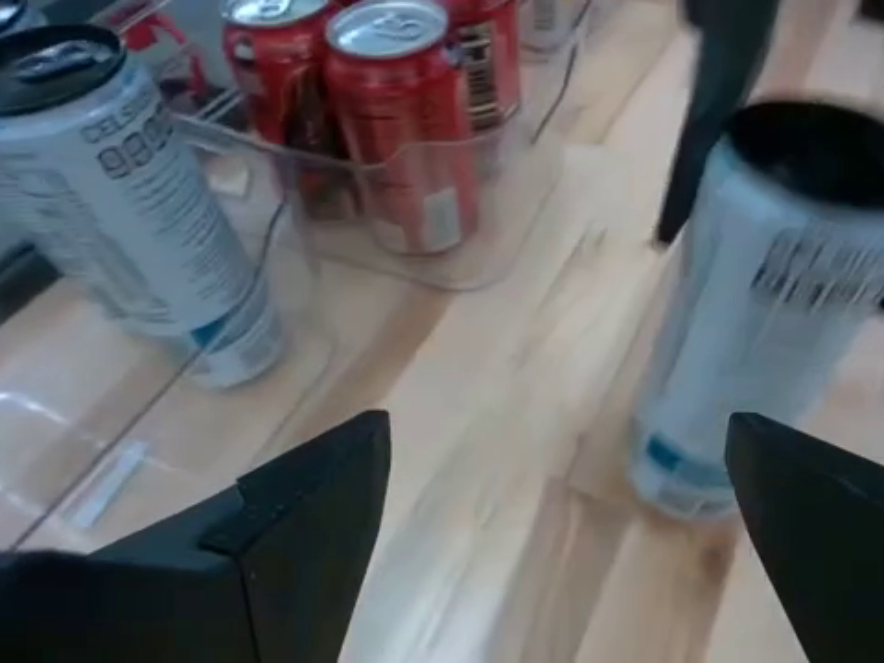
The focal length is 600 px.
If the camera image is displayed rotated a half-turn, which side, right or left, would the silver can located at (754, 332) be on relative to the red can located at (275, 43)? Left
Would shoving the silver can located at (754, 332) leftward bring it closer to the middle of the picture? Yes
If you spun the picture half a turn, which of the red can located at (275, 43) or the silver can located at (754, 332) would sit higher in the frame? The silver can
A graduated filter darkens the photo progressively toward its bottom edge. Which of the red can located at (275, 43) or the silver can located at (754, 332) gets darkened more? The silver can
